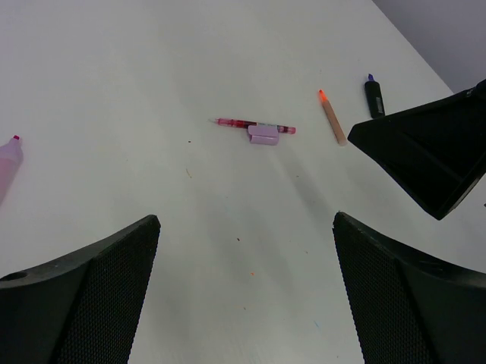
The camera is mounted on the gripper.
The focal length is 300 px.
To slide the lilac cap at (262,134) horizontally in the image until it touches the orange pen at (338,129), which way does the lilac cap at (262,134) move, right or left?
right
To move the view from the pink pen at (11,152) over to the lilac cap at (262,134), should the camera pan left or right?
right
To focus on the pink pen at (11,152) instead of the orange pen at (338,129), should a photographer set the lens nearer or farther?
nearer
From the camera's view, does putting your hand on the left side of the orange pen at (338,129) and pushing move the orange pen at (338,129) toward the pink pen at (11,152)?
no
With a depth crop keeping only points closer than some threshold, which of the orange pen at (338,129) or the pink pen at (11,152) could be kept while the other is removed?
the pink pen
